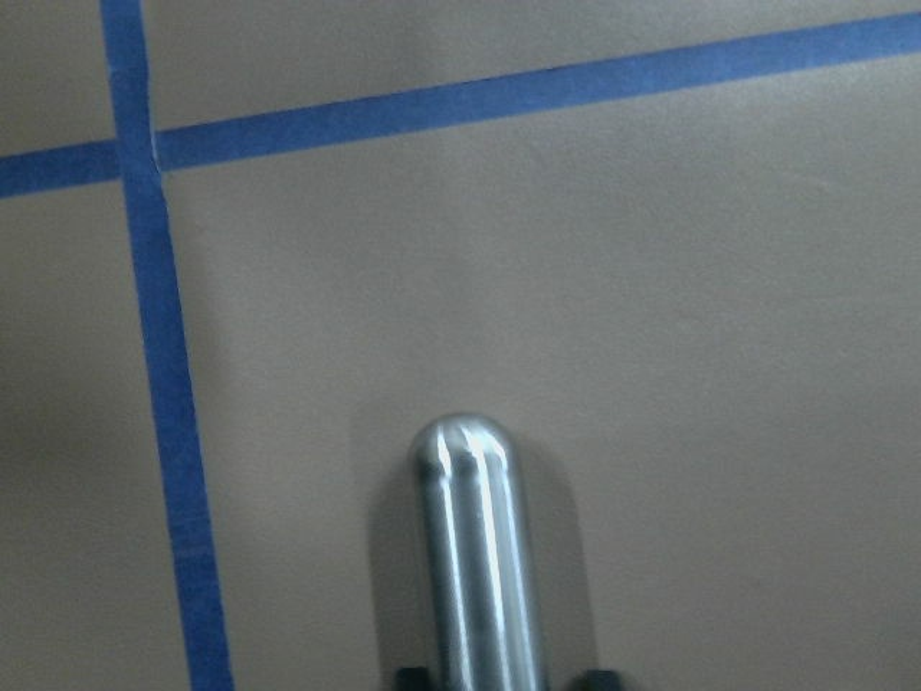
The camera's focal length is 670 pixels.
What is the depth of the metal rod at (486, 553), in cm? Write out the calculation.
True span ≈ 2.1 cm
Endpoints: (428, 560), (528, 549)
Span in pixels = sqrt((528 - 428)^2 + (560 - 549)^2) = 101 px
Depth = focal length * true span / span in pixels = 670 * 2.1 / 101 = 13.9 cm
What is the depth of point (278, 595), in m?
0.15
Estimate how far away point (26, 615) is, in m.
0.15
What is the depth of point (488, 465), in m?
0.14
